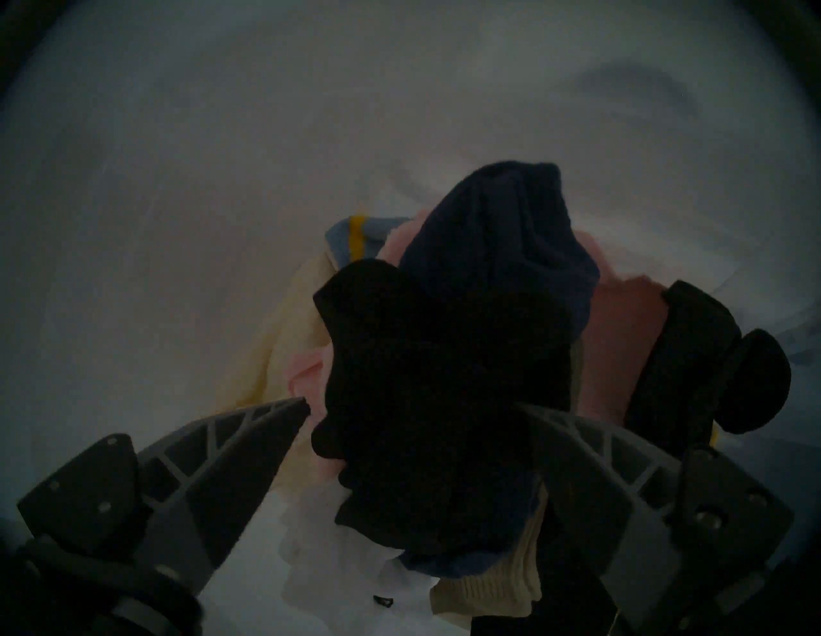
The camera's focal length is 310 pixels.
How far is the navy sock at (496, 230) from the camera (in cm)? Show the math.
Physical span ≈ 7.2 cm
Edges: (433, 209), (594, 263)
Span in pixels = √((594 - 433)² + (263 - 209)²) = 170 px
Distance = focal length × physical span / span in pixels = 310 × 7.2 / 170 = 13.1 cm
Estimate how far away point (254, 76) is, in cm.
36.8
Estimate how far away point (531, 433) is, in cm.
9.6
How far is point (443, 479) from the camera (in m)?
0.099
